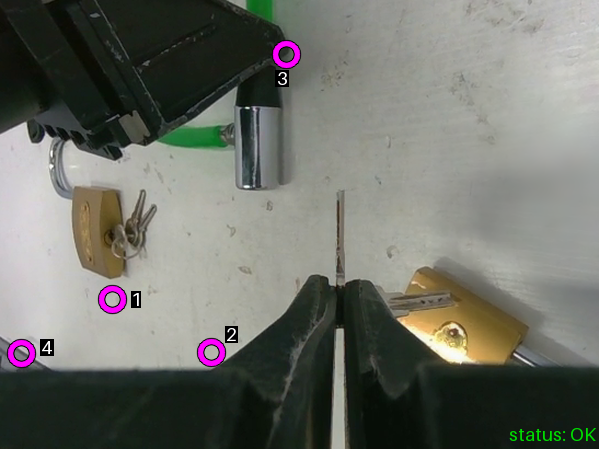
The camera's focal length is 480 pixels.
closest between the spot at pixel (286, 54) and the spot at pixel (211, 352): The spot at pixel (286, 54).
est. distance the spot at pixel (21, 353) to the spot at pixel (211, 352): 43.4 centimetres.
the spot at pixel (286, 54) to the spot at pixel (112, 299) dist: 27.6 centimetres.
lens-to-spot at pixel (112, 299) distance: 41.0 centimetres.
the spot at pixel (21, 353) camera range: 62.8 centimetres.
